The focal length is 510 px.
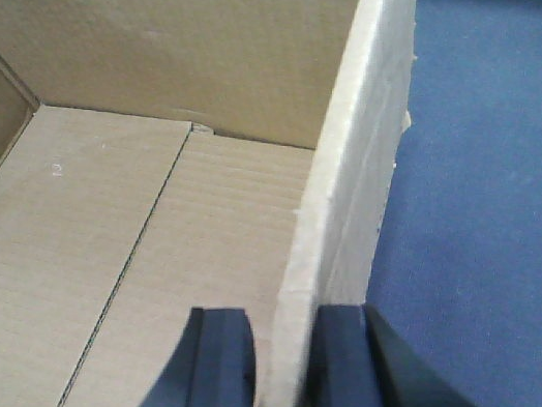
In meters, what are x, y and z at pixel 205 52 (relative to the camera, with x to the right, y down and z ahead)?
(-0.039, -0.089, 0.301)

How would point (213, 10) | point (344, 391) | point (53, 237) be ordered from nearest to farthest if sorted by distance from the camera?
point (344, 391) < point (213, 10) < point (53, 237)

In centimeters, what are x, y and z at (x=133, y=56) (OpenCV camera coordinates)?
(-8.7, -9.3, 32.5)

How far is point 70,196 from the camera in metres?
0.367

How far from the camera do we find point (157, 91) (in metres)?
0.353

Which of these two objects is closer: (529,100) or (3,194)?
(3,194)

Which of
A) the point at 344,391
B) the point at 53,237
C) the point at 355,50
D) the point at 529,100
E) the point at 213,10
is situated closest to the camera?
the point at 344,391

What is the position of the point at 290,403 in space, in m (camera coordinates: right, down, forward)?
(0.003, 0.033, 0.086)

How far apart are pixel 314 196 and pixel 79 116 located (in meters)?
0.377

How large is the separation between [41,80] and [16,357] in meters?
0.209

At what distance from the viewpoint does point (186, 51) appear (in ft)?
1.001

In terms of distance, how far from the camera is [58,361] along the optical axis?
0.303m

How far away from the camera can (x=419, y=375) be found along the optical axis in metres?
0.083

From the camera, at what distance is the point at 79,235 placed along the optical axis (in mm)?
346

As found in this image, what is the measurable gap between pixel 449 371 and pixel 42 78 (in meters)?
0.421

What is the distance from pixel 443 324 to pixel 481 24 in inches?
18.32

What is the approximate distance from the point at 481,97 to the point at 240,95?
0.442m

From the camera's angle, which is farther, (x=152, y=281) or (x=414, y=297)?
(x=414, y=297)

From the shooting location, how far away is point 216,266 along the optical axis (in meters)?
0.316

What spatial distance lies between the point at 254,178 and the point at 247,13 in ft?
0.384

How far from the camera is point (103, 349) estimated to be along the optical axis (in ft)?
0.993

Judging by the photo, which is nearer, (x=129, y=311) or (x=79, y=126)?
(x=129, y=311)

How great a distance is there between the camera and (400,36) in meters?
0.163
